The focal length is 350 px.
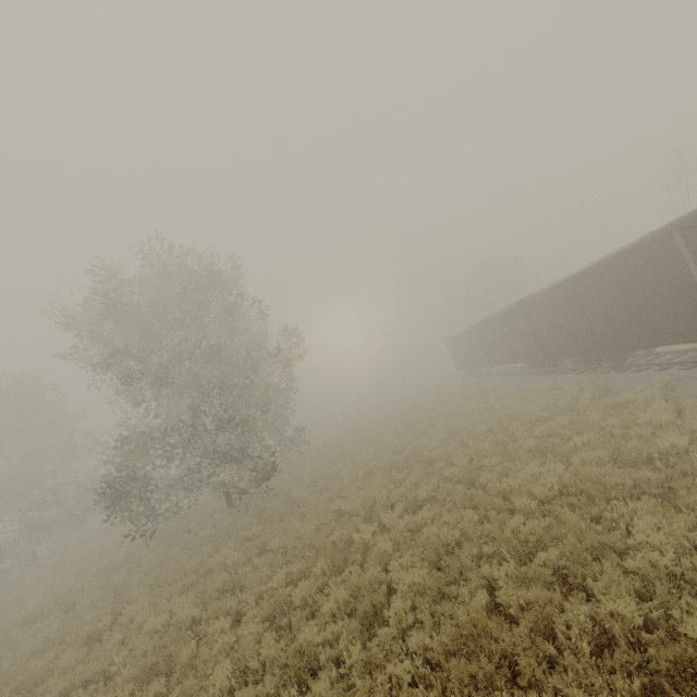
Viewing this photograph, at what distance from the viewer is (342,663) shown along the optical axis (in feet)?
19.7

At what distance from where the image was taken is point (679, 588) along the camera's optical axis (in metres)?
4.78

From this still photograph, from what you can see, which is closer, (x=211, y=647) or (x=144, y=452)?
(x=211, y=647)

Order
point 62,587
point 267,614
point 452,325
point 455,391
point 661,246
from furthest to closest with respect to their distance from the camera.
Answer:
point 452,325
point 455,391
point 62,587
point 661,246
point 267,614

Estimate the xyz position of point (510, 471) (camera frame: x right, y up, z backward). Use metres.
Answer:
(4.93, -3.74, -10.63)

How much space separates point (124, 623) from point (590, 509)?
43.2 ft

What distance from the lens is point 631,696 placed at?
3869mm

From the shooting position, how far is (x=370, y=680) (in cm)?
515

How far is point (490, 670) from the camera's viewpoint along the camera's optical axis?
4.52 meters

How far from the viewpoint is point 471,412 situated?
67.7 ft

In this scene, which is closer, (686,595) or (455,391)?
(686,595)

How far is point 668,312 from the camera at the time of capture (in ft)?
38.4

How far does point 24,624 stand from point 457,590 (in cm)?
1807

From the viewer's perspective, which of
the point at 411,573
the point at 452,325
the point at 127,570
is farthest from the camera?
the point at 452,325

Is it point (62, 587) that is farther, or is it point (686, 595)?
point (62, 587)

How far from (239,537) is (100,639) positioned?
4.74 m

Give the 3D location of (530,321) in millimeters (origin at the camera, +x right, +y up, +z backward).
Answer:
(10804, 1580, -20641)

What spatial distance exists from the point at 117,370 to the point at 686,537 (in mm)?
19777

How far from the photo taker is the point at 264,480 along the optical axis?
60.4 feet

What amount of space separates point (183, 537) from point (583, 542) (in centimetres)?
1800

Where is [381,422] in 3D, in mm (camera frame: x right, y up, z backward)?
(2944, -6516, -30891)

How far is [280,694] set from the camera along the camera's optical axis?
18.6 ft
